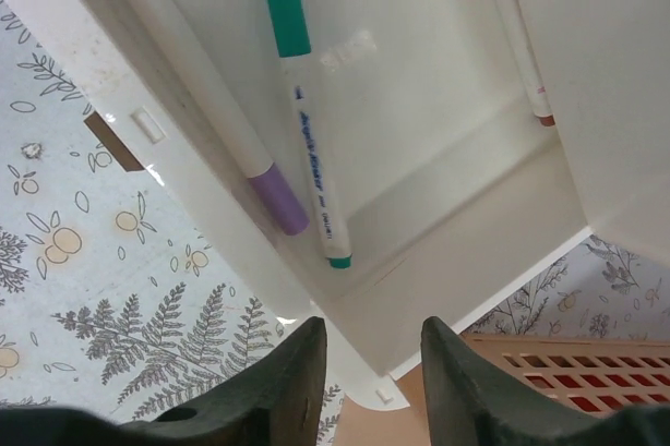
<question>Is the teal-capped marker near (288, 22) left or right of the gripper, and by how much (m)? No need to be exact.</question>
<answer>0.03 meters left</answer>
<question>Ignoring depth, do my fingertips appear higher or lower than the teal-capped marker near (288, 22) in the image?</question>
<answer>lower</answer>
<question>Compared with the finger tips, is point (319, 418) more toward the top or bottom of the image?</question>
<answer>bottom</answer>
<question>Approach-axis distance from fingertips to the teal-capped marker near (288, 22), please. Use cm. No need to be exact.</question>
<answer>10 centimeters</answer>
